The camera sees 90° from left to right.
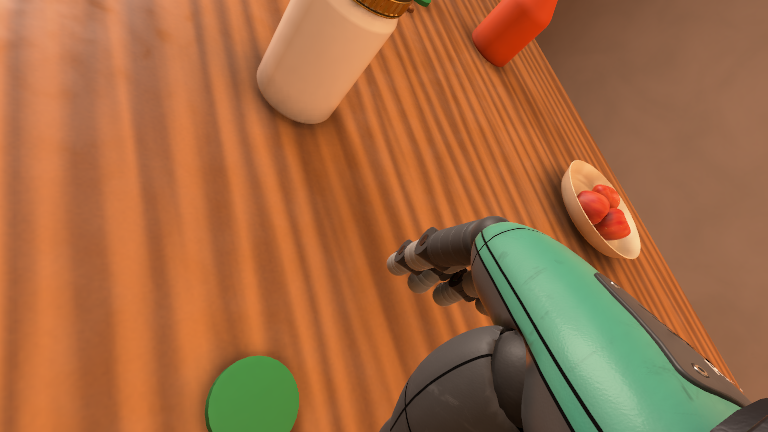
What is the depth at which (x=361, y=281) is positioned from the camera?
1.342 feet

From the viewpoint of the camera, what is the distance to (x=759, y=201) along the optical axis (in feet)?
6.095

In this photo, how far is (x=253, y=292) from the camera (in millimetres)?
338

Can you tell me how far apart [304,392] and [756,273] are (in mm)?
2429

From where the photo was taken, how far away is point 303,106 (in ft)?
1.426

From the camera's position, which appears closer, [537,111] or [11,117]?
[11,117]

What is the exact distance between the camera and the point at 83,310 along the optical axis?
0.868 ft

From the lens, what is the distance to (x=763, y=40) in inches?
71.95

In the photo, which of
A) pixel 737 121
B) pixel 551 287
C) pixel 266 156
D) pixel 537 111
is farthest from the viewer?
pixel 737 121

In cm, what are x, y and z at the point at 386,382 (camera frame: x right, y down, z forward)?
(0.2, 15.9, 37.2)

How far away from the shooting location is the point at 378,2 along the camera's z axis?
341 mm

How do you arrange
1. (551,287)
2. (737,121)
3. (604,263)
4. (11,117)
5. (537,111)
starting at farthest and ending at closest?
(737,121) > (537,111) > (604,263) > (11,117) > (551,287)

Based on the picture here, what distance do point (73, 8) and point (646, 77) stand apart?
2612 millimetres

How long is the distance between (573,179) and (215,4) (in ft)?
2.379

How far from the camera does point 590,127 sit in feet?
7.967

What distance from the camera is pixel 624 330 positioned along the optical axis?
0.265ft

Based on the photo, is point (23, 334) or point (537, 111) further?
point (537, 111)

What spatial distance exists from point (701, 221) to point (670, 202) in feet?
0.551

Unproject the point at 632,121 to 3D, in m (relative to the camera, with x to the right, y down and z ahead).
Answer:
(1.441, -0.548, 2.252)

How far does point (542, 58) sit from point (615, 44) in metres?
1.550

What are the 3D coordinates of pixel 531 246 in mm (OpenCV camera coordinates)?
(43, 9, 113)

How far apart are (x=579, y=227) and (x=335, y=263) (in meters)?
0.520

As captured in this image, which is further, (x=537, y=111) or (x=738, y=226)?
(x=738, y=226)
